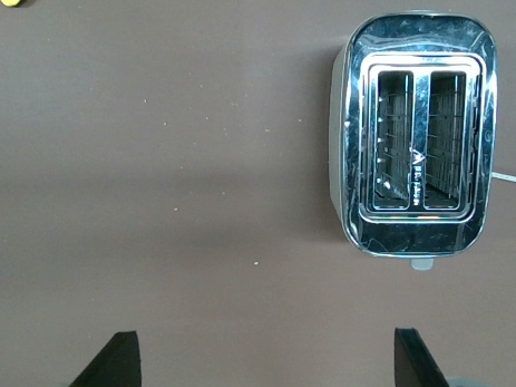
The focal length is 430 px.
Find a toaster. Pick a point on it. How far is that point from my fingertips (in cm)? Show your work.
Where the fingertips would meet: at (267, 337), depth ≈ 16.4 cm
Toaster: at (412, 88), depth ≈ 42.8 cm
Forward = object depth - fingertip depth = 42.8 - 16.4 = 26.4 cm
Right of the fingertips ≈ 12.7 cm
Down from the fingertips ≈ -15.1 cm
Distance = √(forward² + right² + down²) = √(26.4² + 12.7² + (-15.1)²) = 33.0 cm
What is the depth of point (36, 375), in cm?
66.4
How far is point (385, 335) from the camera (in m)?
0.652
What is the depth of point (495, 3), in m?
0.581
